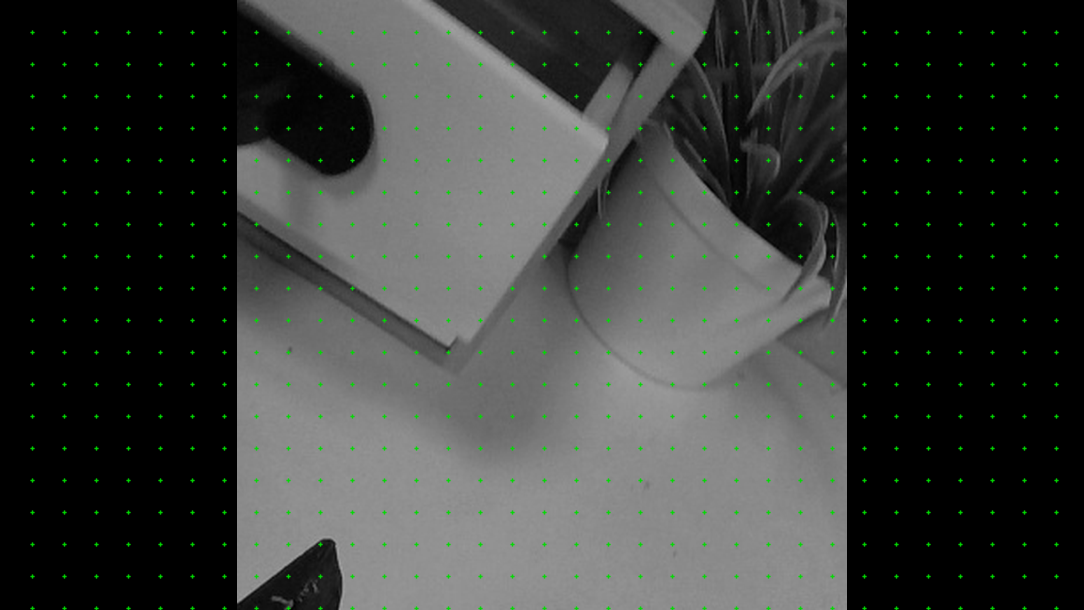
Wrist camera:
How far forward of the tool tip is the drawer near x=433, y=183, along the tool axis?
121 mm

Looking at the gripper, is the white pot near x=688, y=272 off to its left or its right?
right

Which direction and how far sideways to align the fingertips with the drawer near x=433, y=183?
42 mm left

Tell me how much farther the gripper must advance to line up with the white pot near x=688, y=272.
322 mm

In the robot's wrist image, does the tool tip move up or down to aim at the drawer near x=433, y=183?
up

